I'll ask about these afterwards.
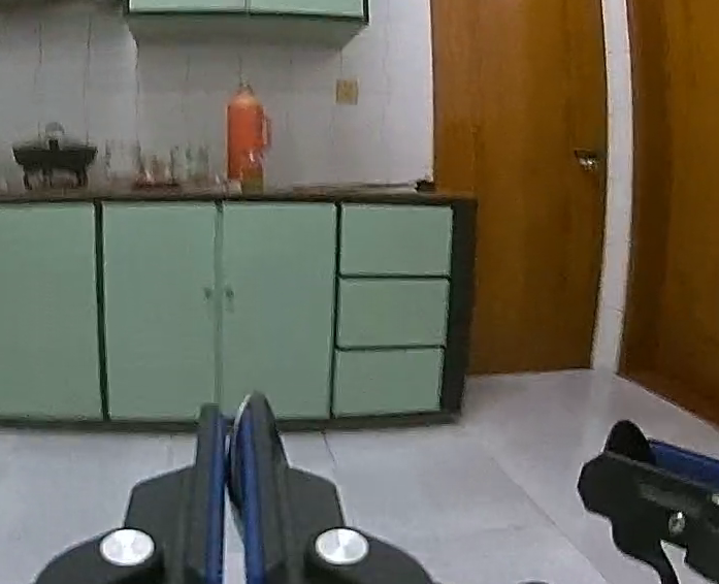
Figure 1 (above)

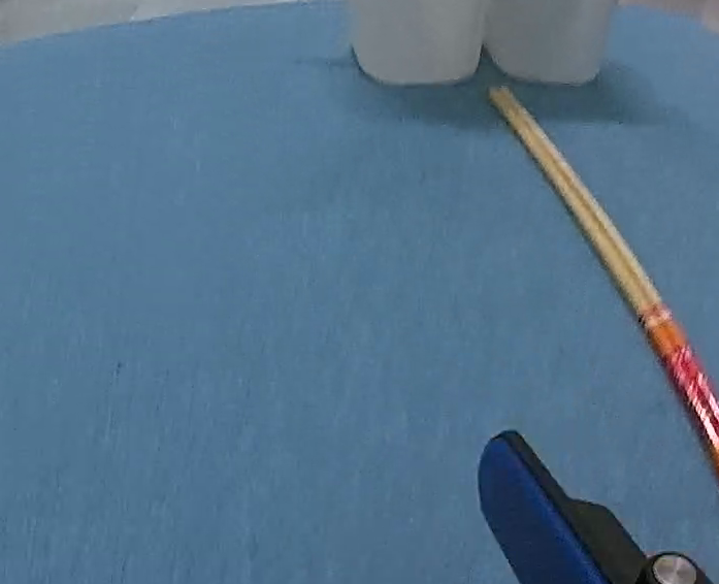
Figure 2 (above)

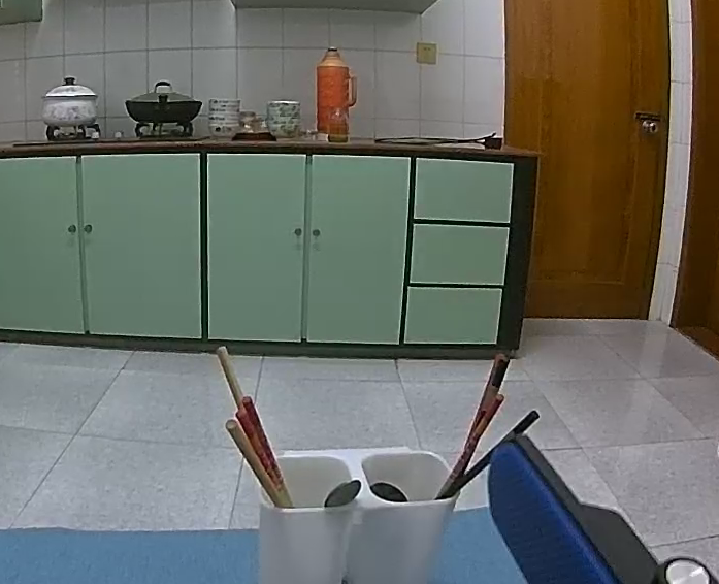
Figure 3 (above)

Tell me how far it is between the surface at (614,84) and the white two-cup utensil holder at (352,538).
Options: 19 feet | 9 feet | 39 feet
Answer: 9 feet
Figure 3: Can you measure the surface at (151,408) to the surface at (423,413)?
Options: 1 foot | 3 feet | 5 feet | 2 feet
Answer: 3 feet
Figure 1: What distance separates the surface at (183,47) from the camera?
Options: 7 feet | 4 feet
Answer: 7 feet
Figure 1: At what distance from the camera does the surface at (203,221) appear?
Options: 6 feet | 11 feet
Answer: 6 feet
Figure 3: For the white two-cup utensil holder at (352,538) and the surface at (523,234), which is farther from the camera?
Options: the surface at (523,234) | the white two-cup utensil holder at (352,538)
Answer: the surface at (523,234)
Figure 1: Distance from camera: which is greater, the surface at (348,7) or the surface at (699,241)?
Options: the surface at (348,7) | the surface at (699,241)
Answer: the surface at (699,241)
